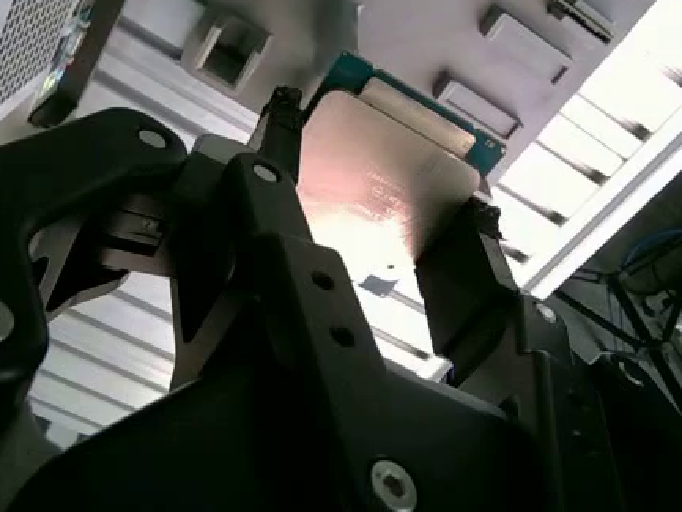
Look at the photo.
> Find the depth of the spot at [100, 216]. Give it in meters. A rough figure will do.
Approximately 0.10 meters
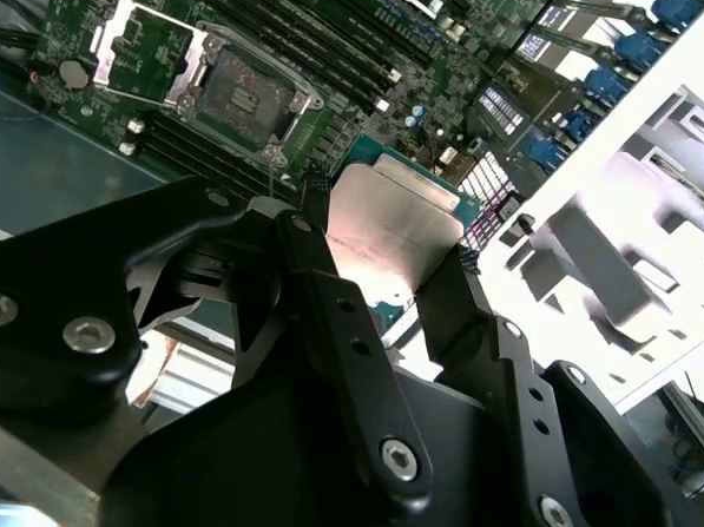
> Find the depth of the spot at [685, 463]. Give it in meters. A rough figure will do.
Approximately 1.99 meters
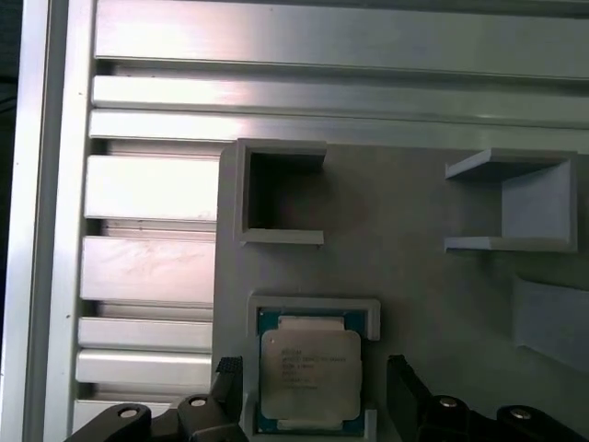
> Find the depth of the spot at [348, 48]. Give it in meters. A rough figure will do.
Approximately 0.18 meters
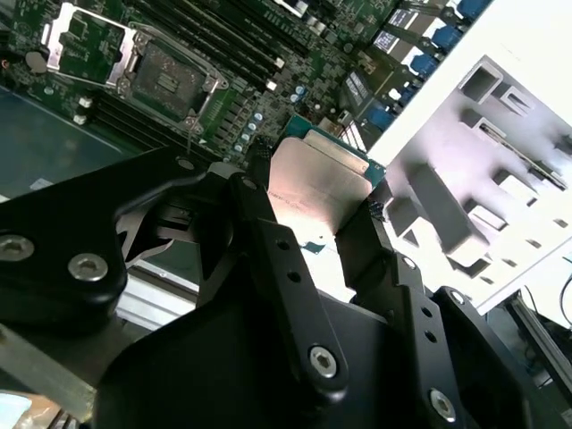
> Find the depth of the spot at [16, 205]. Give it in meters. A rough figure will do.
Approximately 0.07 meters
